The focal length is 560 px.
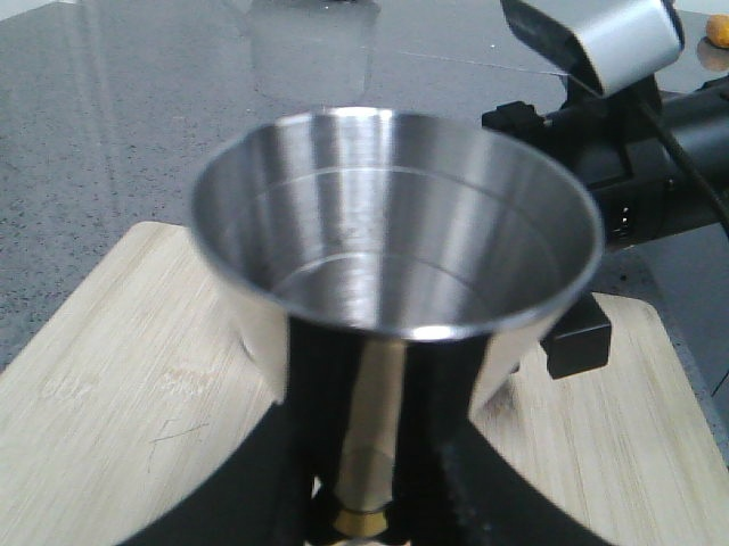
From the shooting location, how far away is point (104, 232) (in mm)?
318

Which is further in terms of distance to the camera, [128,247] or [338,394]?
[128,247]

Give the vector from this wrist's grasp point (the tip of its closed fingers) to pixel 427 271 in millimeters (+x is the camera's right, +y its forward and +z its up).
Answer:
(14, 1, 29)

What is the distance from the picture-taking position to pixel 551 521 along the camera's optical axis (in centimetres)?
6.4

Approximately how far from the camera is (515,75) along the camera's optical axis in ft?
2.18

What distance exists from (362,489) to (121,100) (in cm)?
47.3

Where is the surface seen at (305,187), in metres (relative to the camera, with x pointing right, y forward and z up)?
(-0.011, 0.105, 0.012)

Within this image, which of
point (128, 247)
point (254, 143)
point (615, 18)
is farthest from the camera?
point (128, 247)

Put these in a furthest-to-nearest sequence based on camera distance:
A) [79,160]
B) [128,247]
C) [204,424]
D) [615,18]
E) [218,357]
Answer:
[79,160] → [128,247] → [218,357] → [204,424] → [615,18]

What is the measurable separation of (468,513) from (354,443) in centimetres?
1.6

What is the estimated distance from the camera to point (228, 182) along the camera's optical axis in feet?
0.29

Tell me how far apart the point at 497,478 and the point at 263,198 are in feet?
0.19

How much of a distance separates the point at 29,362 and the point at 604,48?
9.31 inches

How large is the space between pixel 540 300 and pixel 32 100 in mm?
483

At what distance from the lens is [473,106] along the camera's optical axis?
0.56 meters

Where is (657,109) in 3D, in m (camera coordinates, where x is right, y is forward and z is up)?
(0.111, 0.216, 0.054)

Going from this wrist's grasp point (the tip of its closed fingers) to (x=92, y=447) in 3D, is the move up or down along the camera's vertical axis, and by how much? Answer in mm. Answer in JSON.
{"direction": "down", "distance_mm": 36}

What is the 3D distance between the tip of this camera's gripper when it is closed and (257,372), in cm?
12.3

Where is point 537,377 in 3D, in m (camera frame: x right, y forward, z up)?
(0.076, 0.249, -0.056)

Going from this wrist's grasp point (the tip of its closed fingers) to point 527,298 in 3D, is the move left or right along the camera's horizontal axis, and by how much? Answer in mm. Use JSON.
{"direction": "right", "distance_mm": 29}

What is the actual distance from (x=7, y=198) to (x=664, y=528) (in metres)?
0.37

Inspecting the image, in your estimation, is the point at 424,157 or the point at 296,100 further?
the point at 296,100

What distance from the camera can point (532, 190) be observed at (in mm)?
95

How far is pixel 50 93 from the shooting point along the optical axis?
1.536ft

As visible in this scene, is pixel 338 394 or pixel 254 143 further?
pixel 254 143

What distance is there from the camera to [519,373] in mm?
249

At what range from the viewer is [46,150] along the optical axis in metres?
0.39
